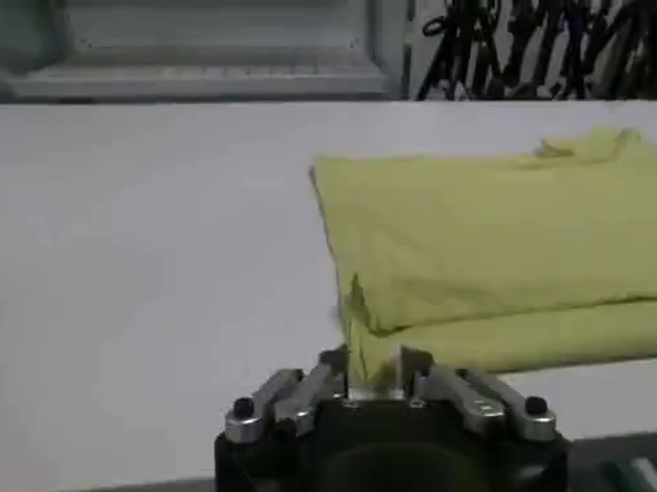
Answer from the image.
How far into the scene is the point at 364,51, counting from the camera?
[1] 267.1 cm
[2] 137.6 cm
2
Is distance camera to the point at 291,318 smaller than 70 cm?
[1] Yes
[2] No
1
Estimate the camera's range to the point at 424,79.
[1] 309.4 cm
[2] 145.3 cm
2
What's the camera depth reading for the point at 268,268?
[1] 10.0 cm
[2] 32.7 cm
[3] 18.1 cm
2
